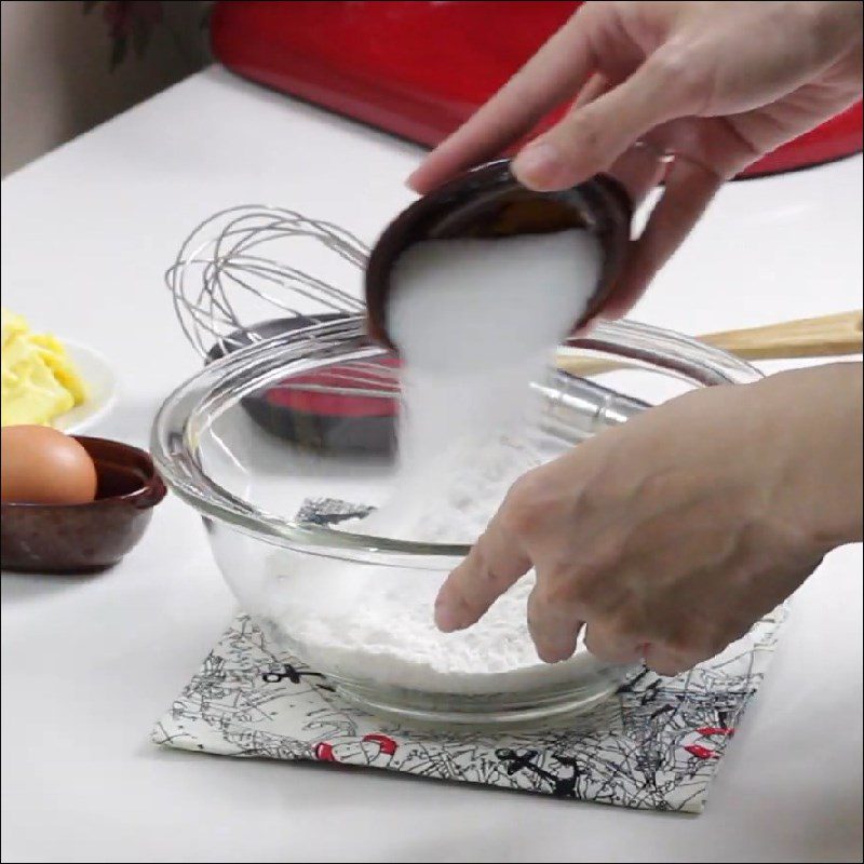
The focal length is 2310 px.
The real-world width of the metal whisk at (269, 283) is close to 0.08 m.
The object referred to as the dark brown ceramic bowl at (501, 219) is roughly 0.09 m long.
At full length, the clear glass bowl at (354, 563) measures close to 0.21 m.
Of the clear glass bowl at (354, 563) and the white plate, the one in front from the camera's view is the clear glass bowl.
